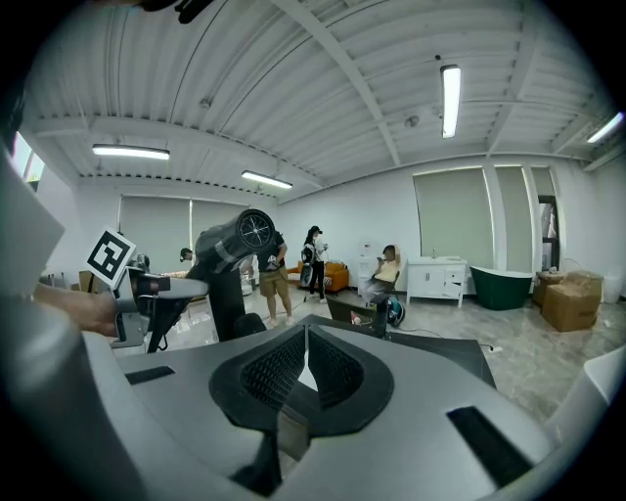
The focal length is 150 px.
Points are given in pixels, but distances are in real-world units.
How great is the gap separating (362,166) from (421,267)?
7.822 ft

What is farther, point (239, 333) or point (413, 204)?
point (413, 204)

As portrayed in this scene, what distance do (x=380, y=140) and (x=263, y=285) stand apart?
2.898 metres

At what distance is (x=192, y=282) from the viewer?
7.58 inches

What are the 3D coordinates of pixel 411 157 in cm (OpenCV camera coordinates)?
(194.1, -182.3, 225.4)

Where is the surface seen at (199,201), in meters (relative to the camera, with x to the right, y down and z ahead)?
(-2.827, -1.274, 3.128)

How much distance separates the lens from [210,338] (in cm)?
165.1

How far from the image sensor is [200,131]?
1402 millimetres

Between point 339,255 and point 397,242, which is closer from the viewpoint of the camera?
point 397,242

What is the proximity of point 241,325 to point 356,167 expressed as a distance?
3.511m

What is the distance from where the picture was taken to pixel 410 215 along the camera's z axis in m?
2.603

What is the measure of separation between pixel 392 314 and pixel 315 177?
3.194m

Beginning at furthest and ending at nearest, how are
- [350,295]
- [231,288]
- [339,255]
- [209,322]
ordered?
[339,255] → [350,295] → [209,322] → [231,288]

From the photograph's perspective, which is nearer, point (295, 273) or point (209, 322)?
point (209, 322)

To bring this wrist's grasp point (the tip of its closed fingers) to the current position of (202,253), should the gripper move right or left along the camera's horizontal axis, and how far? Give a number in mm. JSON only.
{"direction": "left", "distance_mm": 156}

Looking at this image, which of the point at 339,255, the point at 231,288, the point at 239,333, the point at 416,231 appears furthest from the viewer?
the point at 339,255

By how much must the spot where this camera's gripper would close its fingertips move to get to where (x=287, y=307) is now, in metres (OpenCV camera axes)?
(-0.332, 0.755, 1.924)

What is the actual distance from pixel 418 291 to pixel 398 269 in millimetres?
564

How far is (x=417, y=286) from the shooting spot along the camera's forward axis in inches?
86.52

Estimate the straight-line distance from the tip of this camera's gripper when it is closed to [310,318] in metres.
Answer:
0.754

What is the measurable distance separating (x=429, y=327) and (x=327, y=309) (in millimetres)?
1609

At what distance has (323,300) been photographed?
9.176 feet

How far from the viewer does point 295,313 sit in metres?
2.400

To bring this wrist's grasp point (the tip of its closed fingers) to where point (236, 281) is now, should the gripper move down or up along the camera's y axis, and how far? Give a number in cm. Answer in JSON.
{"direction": "down", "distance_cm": 25.8}

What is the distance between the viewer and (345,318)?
1.223m

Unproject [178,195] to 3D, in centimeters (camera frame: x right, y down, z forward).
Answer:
(-304.3, -129.4, 261.7)

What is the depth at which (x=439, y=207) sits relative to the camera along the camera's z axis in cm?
228.1
